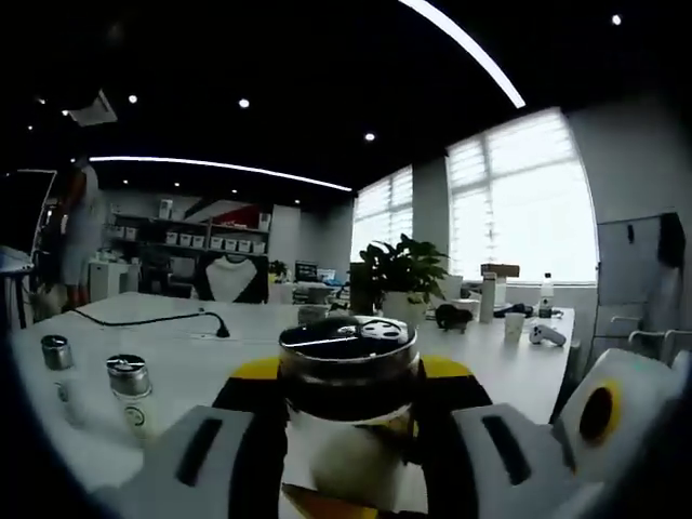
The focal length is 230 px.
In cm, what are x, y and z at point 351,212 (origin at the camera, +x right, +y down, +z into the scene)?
(-3.3, -92.9, 457.6)

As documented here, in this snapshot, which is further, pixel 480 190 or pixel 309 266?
pixel 309 266

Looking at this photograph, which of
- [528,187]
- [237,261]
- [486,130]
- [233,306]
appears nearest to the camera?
[233,306]

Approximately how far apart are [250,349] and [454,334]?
0.63 m

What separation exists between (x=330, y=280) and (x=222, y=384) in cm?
341.2

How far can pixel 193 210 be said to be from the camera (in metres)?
4.14

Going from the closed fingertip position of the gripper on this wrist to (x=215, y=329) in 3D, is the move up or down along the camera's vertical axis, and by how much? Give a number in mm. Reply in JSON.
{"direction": "down", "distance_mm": 146}

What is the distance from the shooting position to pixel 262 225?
4758 mm

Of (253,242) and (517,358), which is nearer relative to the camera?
(517,358)

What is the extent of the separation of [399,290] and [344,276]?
145.65 inches

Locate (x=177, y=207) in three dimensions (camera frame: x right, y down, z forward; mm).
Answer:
(-3976, -1155, 3929)

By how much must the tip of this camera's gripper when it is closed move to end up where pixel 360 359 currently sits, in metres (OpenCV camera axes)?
(0.005, -0.016, -0.052)

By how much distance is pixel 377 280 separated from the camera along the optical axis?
0.95 m

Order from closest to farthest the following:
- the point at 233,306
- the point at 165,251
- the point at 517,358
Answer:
the point at 517,358 → the point at 233,306 → the point at 165,251

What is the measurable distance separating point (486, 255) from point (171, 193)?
6041 millimetres

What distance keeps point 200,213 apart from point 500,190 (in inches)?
216.44

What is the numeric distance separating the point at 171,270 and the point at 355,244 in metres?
3.84

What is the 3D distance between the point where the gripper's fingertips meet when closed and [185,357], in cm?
39.2

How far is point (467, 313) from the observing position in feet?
2.24

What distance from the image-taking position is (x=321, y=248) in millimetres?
5540

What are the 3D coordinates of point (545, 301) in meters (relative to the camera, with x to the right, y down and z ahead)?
(0.782, 0.175, 0.670)

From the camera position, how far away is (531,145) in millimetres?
1561

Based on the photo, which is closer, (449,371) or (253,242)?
(449,371)

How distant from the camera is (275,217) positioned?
5022 millimetres

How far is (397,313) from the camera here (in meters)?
0.85

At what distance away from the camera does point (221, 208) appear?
449.5cm

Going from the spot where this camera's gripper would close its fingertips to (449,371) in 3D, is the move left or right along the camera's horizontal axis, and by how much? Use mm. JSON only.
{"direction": "right", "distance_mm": 43}
